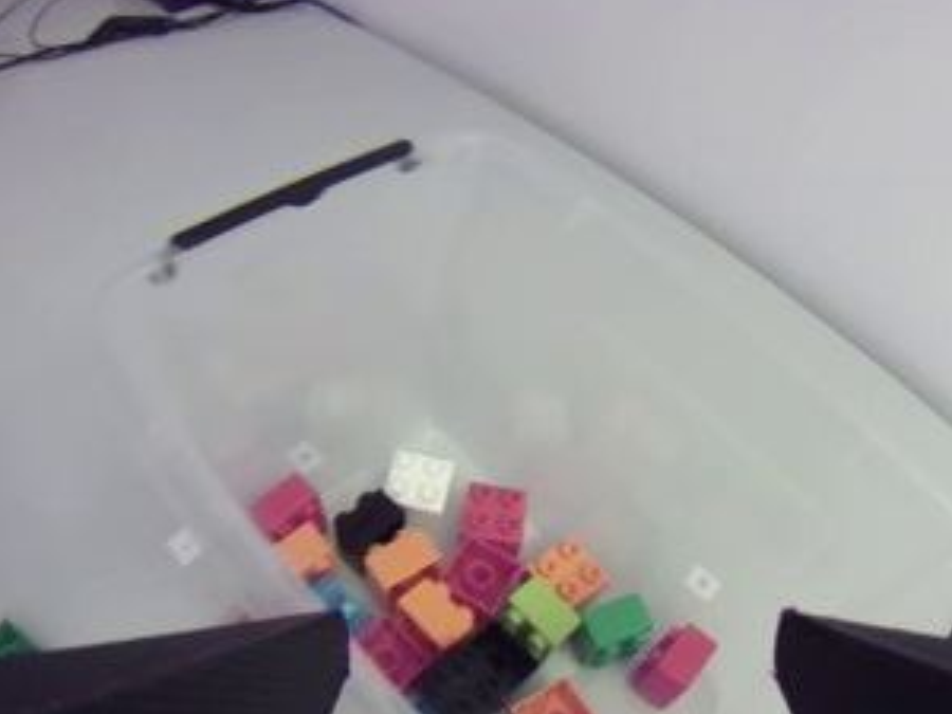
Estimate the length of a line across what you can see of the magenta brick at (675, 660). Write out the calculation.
Real span ~ 4.1 cm
Opposite edges: (641, 695), (702, 635)
Span in pixels = sqrt((702 - 641)**2 + (695 - 635)**2) = 86 px
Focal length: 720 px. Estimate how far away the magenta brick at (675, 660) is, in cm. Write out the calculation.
Depth = focal length * real span / span in pixels = 720 * 4.1 / 86 = 34.3 cm
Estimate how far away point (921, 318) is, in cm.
50.8
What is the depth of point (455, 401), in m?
0.39
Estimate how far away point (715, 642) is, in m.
0.34
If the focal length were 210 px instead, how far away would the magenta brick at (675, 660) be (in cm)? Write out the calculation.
Depth = focal length * real span / span in pixels = 210 * 4.1 / 86 = 10.0 cm
